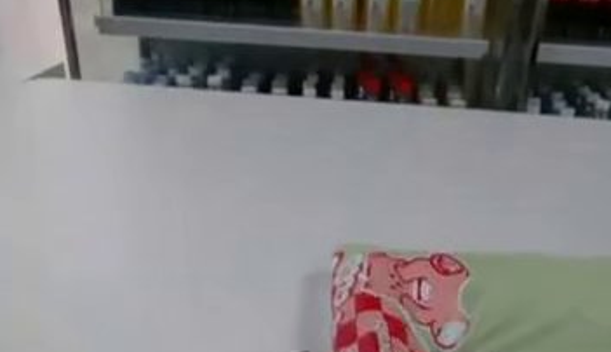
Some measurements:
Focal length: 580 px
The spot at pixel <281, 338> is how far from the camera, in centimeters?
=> 24.4 centimeters
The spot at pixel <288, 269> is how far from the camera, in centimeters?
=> 29.5 centimeters
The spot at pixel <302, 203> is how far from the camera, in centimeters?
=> 36.4 centimeters
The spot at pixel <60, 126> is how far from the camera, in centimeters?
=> 47.5 centimeters
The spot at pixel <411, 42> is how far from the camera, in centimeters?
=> 131.7 centimeters
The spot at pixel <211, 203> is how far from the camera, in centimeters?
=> 36.0 centimeters
